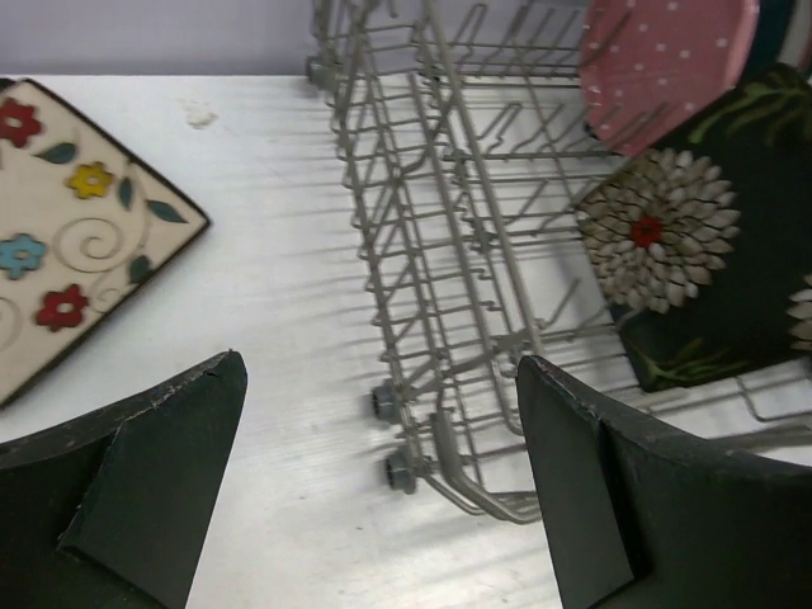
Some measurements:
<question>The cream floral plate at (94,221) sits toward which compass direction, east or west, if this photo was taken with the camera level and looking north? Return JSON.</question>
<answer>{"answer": "west"}</answer>
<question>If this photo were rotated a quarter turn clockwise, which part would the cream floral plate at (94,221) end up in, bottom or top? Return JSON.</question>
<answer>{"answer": "top"}</answer>
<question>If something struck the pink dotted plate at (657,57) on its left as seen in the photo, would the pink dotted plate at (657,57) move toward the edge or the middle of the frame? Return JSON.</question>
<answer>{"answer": "the edge"}</answer>
